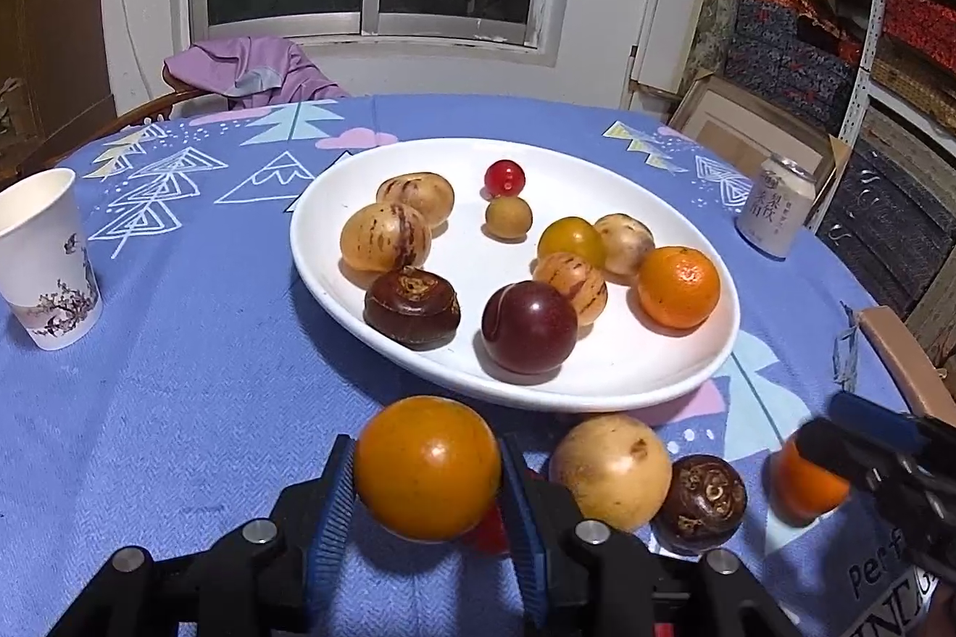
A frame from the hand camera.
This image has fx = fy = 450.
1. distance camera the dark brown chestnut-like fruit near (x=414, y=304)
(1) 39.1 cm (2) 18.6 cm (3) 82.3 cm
2
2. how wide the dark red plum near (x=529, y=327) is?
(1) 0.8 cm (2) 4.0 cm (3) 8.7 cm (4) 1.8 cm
2
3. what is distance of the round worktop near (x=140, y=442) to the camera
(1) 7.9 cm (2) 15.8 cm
2
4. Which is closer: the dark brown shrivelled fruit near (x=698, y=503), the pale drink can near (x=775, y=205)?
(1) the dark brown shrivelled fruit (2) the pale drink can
1
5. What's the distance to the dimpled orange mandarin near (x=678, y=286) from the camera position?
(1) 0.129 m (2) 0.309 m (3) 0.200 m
3
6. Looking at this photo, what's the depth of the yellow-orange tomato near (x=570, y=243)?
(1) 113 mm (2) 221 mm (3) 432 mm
2
